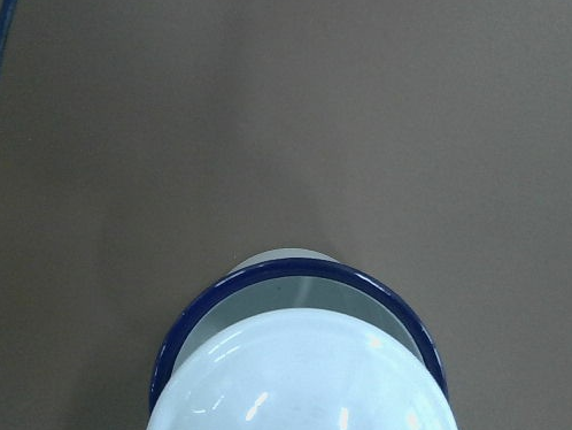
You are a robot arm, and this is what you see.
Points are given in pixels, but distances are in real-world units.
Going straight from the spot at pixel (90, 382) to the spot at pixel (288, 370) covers 18.1 cm.
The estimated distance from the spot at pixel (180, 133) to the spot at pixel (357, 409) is 18.4 cm.
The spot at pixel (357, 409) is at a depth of 15.2 cm.
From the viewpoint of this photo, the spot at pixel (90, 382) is 29.1 cm away.
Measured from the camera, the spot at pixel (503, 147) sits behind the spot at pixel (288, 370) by 13.8 cm.
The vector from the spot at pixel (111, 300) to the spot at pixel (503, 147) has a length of 22.8 cm.
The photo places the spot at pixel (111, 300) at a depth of 29.0 cm.
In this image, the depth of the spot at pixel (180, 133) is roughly 28.7 cm.
